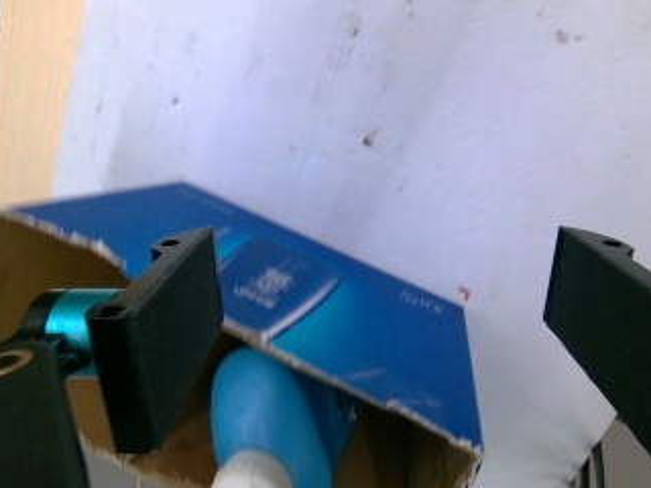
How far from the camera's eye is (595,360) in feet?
0.289

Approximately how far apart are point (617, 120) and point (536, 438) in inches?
9.75

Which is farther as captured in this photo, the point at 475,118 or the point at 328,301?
the point at 475,118

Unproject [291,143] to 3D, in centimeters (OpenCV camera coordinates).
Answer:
(-2.5, -7.6, 33.4)

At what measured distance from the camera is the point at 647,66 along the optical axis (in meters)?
0.271

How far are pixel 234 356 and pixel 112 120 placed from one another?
9.75 inches

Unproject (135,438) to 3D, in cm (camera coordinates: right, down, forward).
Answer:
(-3.2, 3.3, 7.5)

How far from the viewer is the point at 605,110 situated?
0.928 ft

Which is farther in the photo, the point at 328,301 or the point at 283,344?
the point at 328,301

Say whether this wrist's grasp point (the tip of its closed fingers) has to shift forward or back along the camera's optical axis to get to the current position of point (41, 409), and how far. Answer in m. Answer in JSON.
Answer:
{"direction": "back", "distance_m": 0.057}

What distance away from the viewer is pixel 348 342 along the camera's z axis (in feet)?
0.721

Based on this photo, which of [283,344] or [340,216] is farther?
[340,216]

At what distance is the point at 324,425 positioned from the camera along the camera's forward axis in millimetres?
214

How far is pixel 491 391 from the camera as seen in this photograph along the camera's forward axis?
345 mm

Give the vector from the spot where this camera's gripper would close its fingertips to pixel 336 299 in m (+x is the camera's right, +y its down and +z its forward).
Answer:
(-0.008, 0.025, 0.148)

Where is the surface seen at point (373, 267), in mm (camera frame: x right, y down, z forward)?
(37, 18, 343)

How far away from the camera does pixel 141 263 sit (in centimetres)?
20.8

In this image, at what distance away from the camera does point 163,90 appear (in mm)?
348

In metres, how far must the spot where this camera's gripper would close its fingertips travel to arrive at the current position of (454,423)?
0.110

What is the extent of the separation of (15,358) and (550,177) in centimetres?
31.5

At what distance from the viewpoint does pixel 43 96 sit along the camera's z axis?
39.2 cm

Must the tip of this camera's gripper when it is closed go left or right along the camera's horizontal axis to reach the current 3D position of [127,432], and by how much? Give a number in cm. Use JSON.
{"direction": "left", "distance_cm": 4.8}

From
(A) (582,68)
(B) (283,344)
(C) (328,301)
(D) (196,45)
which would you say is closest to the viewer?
(B) (283,344)

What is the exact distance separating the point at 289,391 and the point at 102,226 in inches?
4.86

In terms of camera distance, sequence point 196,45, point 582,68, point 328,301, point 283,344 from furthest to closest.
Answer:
point 196,45 → point 582,68 → point 328,301 → point 283,344

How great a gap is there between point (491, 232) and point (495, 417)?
0.153 metres

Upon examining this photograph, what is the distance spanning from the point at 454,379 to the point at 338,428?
6.5 centimetres
